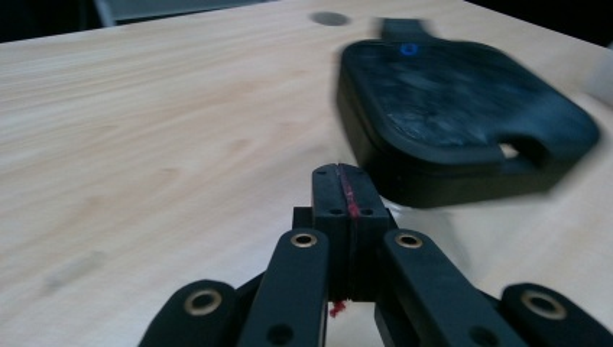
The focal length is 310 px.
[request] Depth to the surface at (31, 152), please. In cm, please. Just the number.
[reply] 18.8
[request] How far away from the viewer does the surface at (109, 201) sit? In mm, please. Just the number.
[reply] 167
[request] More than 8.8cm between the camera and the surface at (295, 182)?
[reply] yes
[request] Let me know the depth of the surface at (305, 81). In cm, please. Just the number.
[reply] 27.2
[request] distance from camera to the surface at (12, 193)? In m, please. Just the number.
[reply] 0.166
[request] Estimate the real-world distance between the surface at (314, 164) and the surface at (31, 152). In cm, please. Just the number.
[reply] 17.2
